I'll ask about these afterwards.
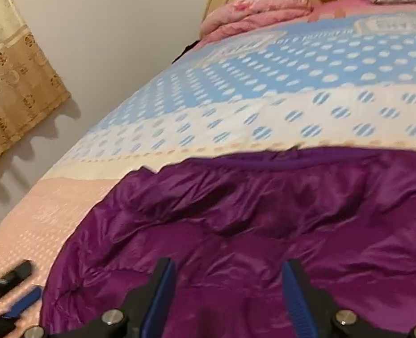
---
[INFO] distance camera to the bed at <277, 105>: 16.8 inches
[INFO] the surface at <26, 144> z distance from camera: 49.9 inches
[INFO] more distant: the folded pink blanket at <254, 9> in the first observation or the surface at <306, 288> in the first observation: the folded pink blanket at <254, 9> in the first observation
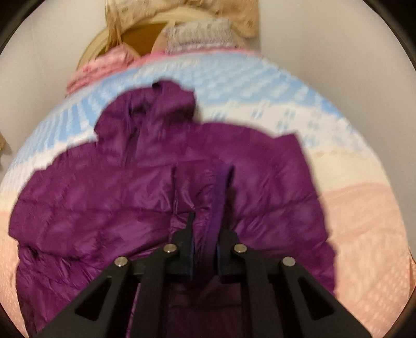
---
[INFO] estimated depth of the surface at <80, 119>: 14.5 inches
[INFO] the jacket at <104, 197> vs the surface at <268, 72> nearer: the jacket at <104, 197>
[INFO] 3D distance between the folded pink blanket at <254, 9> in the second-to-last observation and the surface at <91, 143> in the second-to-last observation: 36.0 inches
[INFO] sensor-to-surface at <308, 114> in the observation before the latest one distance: 14.5 inches
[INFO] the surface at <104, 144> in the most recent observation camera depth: 9.5 inches
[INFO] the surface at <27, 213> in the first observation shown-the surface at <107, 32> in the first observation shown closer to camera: the surface at <27, 213> in the first observation shown
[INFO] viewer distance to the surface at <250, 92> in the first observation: 20.5 inches
